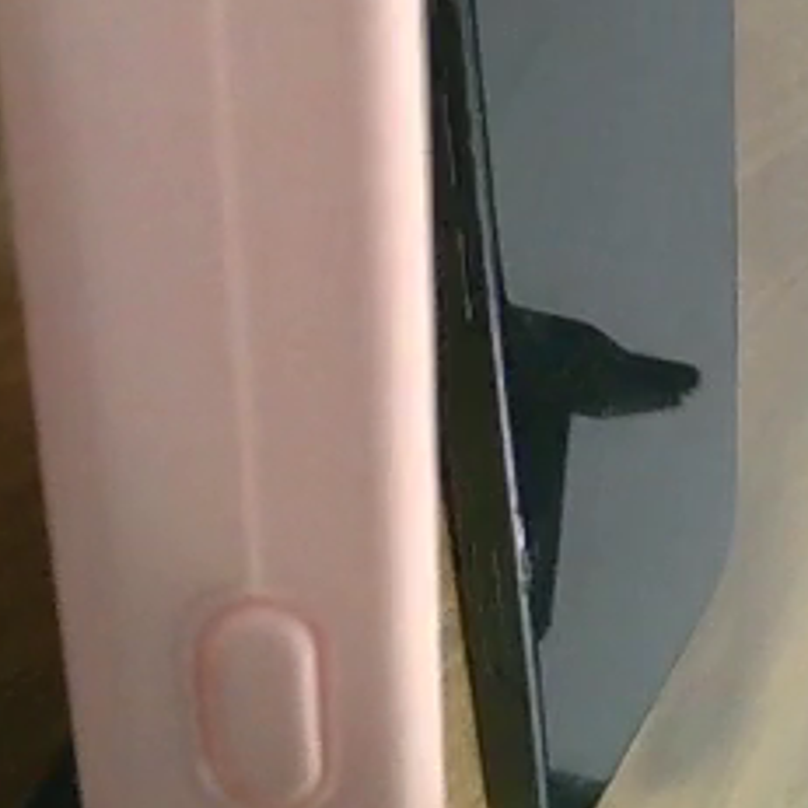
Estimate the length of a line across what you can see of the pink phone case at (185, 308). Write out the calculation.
True size ≈ 1.4 cm
Edge pixels: (28, 315), (427, 298)
Size in the image = √((427 - 28)² + (315 - 298)²) = 399 px
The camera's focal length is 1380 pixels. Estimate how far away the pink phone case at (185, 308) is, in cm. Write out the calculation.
Distance from the camera = focal length × true size / size in the image = 1380 × 1.4 / 399 = 4.8 cm
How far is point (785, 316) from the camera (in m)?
0.252
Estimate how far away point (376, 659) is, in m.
0.052
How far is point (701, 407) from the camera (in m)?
0.190
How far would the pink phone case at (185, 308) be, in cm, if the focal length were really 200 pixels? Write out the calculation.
Distance from the camera = focal length × true size / size in the image = 200 × 1.4 / 399 = 0.7 cm
